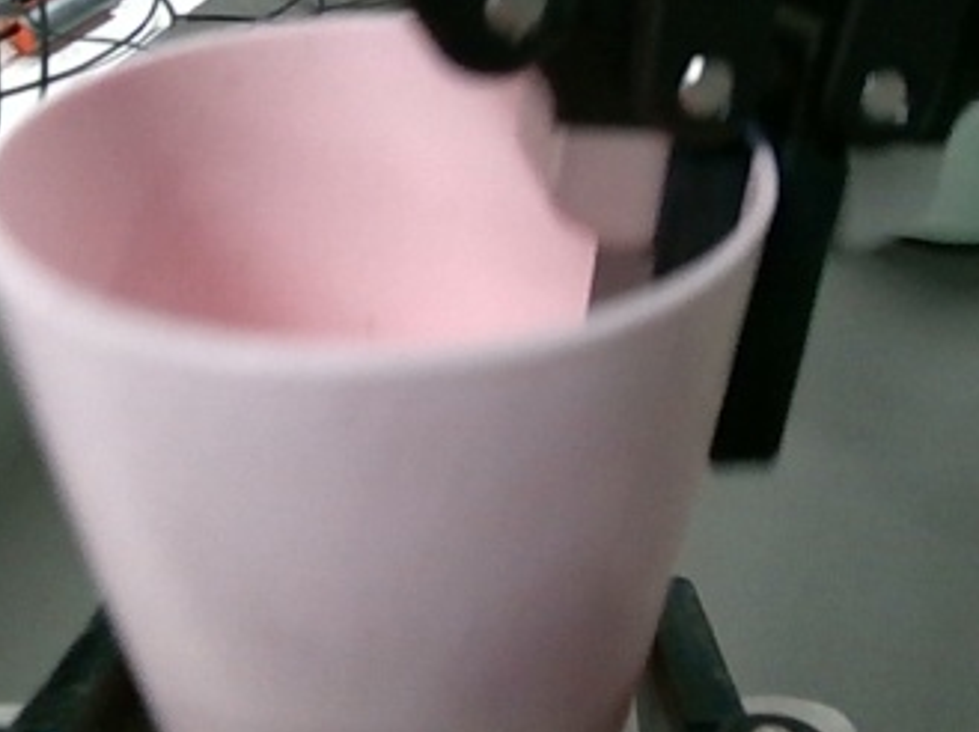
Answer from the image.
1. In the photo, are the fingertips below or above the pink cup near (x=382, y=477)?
below
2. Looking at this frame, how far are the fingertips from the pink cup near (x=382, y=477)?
roughly 9.2 cm
